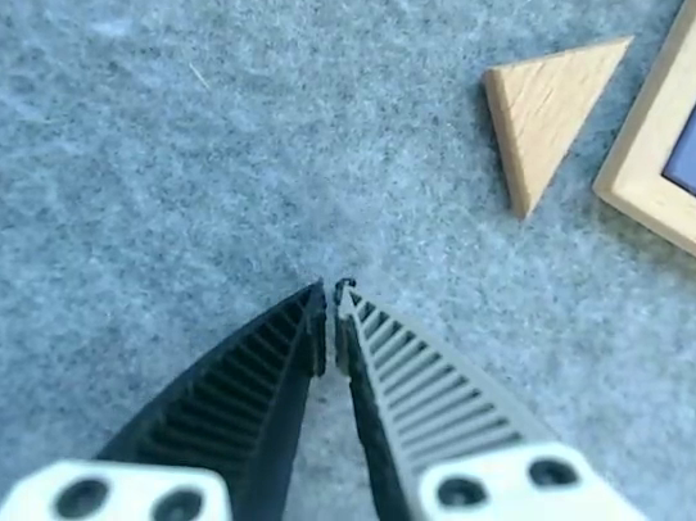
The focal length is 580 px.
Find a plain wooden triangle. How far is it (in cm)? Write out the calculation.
Position in the image: (543, 98)
Endpoints: (486, 74), (579, 129)
Size in the image = √((579 − 486)² + (129 − 74)²) = 108 px
Physical size ≈ 2.4 cm
Depth = focal length × physical size ÷ size in the image = 580 × 2.4 ÷ 108 = 12.9 cm
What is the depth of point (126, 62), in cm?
12.2
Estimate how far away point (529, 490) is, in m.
0.071
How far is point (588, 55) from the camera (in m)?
0.129
